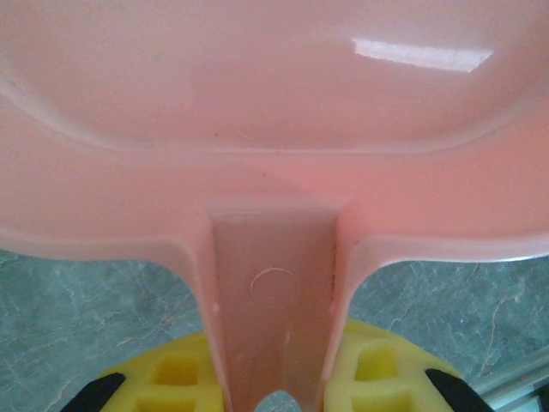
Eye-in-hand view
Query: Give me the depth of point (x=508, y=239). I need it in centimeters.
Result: About 5.0 centimeters from the camera.
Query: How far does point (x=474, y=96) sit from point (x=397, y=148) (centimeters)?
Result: Roughly 1.9 centimeters.
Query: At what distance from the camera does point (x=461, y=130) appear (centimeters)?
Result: Estimated at 7.1 centimeters.
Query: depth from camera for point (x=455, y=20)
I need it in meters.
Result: The camera is 0.065 meters from point (x=455, y=20).
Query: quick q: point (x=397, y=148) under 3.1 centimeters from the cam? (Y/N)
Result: N
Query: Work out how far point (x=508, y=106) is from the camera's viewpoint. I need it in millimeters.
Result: Looks like 68 millimeters.
